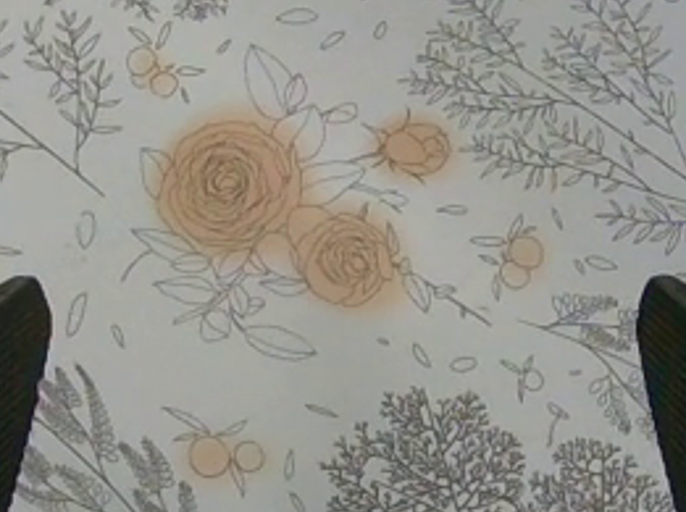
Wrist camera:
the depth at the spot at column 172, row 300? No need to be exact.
About 0.30 m.
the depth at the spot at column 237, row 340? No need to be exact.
About 0.30 m.
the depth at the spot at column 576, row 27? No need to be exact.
About 0.32 m.
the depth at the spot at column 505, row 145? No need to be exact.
About 0.31 m.
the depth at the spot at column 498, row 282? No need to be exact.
About 0.30 m.
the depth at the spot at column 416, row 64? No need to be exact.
About 0.31 m.
